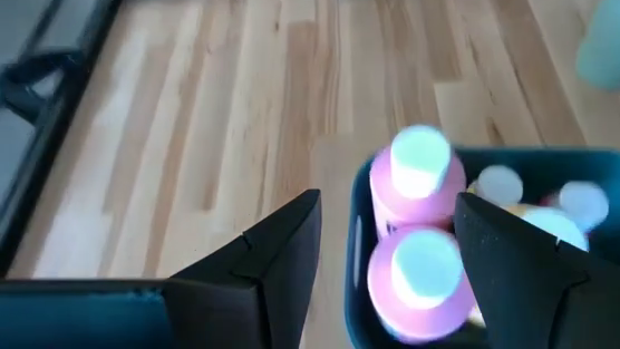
How far do the fingertips need to slide left or right to match up with the white cap at pixel x=419, y=149? Reply in plain English.
=> For the white cap at pixel x=419, y=149: 1.7 cm to the right.
how far do the fingers have to go forward to get to the white cap at pixel x=419, y=149
Reply in plain English.
=> About 5.8 cm.
